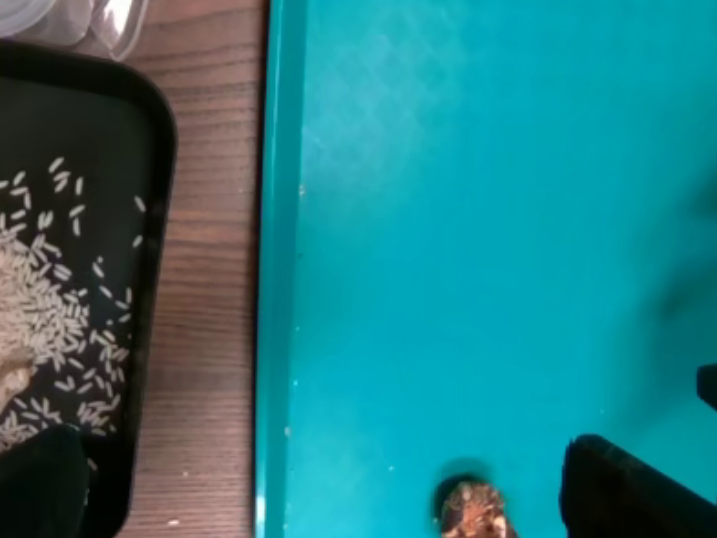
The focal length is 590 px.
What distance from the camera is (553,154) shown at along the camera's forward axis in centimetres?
28.1

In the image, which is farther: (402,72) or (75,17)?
(402,72)

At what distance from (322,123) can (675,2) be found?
180mm

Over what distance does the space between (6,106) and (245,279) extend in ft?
0.38

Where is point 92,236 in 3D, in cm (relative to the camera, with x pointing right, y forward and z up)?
(-10.8, 23.4, 1.3)

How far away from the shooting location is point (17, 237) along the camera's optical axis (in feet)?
0.74

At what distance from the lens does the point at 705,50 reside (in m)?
0.29

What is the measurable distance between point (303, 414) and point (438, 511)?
90 millimetres

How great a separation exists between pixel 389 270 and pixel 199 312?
87 mm

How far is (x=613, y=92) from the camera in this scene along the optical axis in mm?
283

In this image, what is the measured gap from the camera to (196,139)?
0.788 ft

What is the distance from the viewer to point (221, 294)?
0.26 metres

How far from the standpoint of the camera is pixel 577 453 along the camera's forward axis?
0.10 m

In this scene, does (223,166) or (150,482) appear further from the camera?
(150,482)

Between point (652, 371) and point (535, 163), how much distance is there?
0.434 feet

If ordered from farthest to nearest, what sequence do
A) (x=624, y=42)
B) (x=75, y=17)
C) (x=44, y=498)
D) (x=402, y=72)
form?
(x=624, y=42) → (x=402, y=72) → (x=75, y=17) → (x=44, y=498)

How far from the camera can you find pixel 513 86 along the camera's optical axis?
0.27 metres

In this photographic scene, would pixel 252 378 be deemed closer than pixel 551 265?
Yes

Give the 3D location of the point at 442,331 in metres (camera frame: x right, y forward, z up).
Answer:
(0.039, 0.285, -0.029)

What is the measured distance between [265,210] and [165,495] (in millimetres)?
139

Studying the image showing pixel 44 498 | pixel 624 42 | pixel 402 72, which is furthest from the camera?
pixel 624 42

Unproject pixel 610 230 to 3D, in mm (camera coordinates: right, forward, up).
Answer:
(123, 297, 19)

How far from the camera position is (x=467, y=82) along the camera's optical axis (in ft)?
0.86
